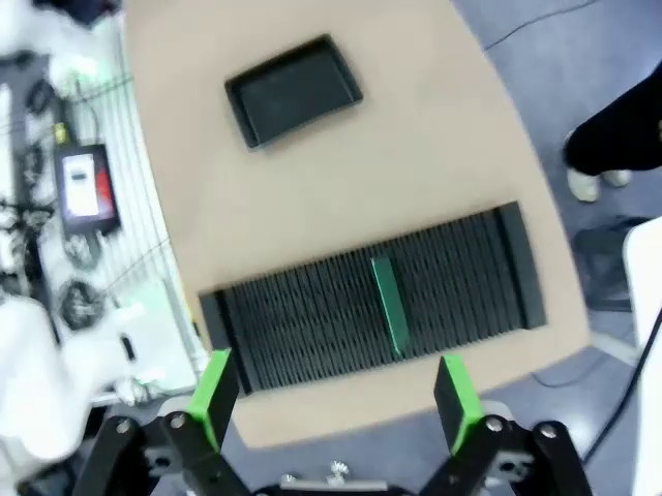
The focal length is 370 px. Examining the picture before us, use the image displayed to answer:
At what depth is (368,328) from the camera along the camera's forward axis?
0.520 m

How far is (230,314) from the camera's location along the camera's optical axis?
0.551 meters

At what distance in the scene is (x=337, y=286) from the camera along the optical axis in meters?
0.527

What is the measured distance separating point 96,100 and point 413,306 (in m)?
0.922

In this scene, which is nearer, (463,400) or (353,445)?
(463,400)

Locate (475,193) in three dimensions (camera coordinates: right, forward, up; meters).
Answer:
(0.211, 0.509, 0.095)

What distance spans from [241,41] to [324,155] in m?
0.275

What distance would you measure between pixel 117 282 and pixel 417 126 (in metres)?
0.723

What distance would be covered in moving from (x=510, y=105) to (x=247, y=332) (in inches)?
21.23

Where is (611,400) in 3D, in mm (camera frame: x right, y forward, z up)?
(1309, 1276, -664)

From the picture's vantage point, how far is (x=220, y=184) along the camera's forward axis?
1.881 feet

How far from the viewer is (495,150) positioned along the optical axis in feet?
1.645

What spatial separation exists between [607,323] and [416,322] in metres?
1.340

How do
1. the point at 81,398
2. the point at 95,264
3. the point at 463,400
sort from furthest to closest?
the point at 95,264 → the point at 81,398 → the point at 463,400

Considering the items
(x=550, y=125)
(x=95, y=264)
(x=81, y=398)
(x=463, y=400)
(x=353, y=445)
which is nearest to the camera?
(x=463, y=400)

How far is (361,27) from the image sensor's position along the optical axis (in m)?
0.530

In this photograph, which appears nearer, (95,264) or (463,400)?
(463,400)

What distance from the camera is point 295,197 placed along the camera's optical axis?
0.553m

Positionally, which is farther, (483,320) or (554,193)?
(554,193)

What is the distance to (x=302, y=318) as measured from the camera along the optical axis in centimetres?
53.6

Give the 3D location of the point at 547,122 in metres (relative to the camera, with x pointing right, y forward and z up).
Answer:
(0.897, 1.278, 0.564)

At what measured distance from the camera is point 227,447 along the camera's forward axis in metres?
1.572

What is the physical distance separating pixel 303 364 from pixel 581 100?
62.15 inches
